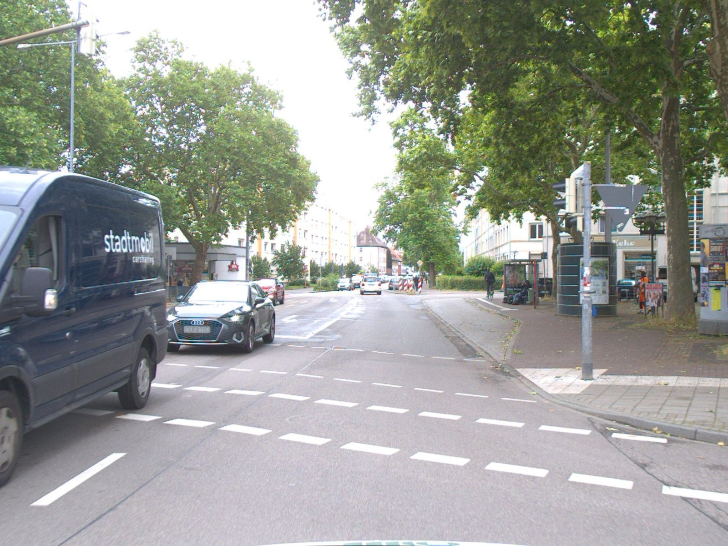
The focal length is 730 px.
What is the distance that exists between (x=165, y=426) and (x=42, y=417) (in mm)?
1924

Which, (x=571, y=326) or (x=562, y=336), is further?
(x=571, y=326)

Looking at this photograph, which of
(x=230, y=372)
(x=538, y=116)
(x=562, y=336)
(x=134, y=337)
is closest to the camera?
(x=134, y=337)

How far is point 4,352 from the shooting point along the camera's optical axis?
516 centimetres

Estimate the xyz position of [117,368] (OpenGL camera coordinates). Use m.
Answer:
(-2.51, -0.93, -7.46)

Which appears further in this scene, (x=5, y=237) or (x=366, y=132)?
(x=366, y=132)

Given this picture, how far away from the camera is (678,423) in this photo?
26.7 feet

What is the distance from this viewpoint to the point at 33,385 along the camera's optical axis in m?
5.64

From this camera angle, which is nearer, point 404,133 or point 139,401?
point 139,401

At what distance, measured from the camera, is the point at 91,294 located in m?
6.87

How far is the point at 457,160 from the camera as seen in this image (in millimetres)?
36796

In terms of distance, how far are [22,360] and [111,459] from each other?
1.29 meters

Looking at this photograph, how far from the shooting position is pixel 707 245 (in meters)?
19.1

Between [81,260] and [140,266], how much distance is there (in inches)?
57.8

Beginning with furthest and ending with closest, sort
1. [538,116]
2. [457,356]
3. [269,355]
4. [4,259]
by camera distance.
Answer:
[538,116]
[457,356]
[269,355]
[4,259]

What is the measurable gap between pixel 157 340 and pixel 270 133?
47296mm

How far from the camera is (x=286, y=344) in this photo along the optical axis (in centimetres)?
1775

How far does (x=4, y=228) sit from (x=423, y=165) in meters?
30.8

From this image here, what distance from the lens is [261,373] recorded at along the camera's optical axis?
1214cm

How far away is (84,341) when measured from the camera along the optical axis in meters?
6.70

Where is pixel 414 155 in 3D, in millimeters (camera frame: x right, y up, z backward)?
(2440, 5407, -35420)

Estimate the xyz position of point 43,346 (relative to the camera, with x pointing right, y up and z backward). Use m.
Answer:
(-2.54, -0.55, -5.84)

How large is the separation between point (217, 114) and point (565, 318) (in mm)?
33153
